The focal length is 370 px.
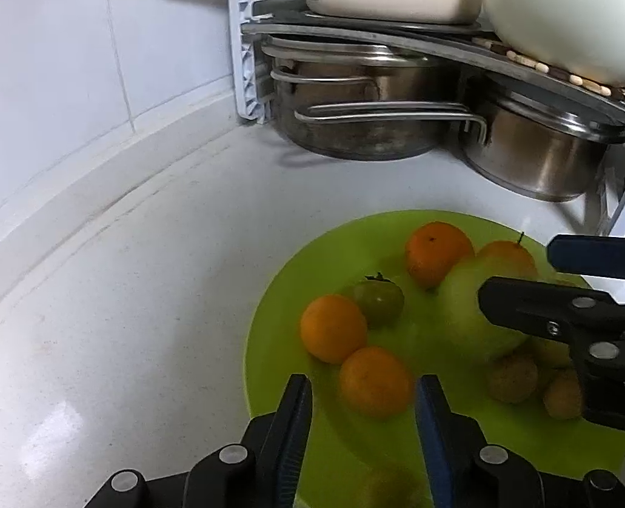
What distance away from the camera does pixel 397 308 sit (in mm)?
193

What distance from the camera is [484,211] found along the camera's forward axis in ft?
0.945

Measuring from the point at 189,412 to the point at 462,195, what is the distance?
0.272m

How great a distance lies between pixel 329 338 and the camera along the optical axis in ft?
0.550

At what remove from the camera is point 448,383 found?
6.88 inches

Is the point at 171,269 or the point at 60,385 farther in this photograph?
the point at 171,269

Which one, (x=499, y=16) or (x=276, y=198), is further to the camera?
(x=276, y=198)

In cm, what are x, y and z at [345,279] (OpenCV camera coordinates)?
(2.0, 1.5, 22.4)

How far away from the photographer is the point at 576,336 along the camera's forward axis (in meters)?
0.082

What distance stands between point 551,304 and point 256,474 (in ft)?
0.328

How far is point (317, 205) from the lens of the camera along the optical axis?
0.299m

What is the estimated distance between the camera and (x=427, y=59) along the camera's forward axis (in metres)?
0.269

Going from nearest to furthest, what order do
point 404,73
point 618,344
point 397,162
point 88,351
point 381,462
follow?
point 618,344 → point 381,462 → point 88,351 → point 404,73 → point 397,162

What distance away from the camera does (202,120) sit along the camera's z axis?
376mm

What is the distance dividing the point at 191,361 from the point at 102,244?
0.503 feet

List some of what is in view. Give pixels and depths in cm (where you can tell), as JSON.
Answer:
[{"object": "bench", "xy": [65, 364], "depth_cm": 19.8}, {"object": "blurred yellowish fruit", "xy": [389, 504]}]

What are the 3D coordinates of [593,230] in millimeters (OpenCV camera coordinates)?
(253, -28, 269)

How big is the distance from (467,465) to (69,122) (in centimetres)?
36.0
